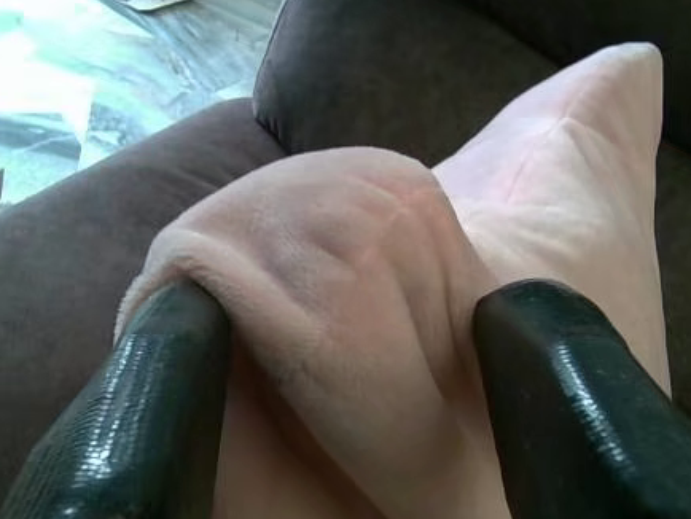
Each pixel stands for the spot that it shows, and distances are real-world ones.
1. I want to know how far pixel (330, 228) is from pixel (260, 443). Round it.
0.03 m
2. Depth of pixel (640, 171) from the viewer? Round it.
0.35 m
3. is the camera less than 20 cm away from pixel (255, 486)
yes
